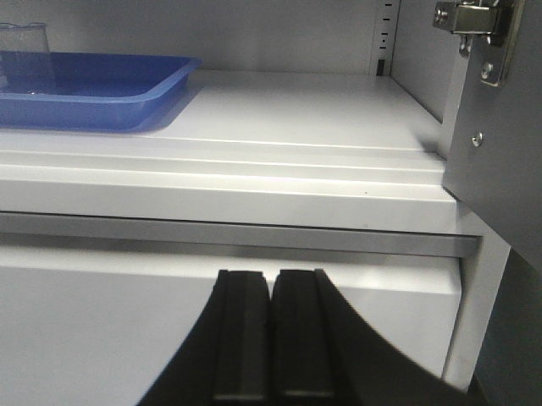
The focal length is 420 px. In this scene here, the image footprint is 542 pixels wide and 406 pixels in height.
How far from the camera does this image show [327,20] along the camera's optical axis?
0.62 metres

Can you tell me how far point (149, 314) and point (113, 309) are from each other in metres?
0.02

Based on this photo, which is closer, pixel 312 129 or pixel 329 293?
pixel 329 293

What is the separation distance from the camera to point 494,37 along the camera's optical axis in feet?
0.69

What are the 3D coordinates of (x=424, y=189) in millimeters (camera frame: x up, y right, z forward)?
(-1, 93, 252)

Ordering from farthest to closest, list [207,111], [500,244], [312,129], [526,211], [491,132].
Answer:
[207,111] → [312,129] → [500,244] → [491,132] → [526,211]

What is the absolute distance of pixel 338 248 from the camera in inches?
10.10

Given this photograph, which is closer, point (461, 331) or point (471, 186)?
point (471, 186)

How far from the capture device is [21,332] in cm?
29.3

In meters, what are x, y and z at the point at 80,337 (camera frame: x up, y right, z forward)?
(-0.103, -0.130, 0.291)

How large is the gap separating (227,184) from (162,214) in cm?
4.4

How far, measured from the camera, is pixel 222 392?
69 millimetres

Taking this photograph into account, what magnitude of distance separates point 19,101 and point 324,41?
441 mm

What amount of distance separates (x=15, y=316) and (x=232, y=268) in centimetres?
15.3

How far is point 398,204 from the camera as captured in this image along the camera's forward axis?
0.24m

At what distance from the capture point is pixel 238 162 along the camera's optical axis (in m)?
0.29

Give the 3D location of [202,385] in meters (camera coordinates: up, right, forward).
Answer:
(-0.033, -0.011, 0.070)

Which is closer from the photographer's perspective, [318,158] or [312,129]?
[318,158]

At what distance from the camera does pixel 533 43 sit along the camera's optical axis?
0.18m

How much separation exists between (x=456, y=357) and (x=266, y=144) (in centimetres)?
19.9

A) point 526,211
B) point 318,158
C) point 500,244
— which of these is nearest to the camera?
point 526,211

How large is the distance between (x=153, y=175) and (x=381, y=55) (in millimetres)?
469

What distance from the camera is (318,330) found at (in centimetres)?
8.7
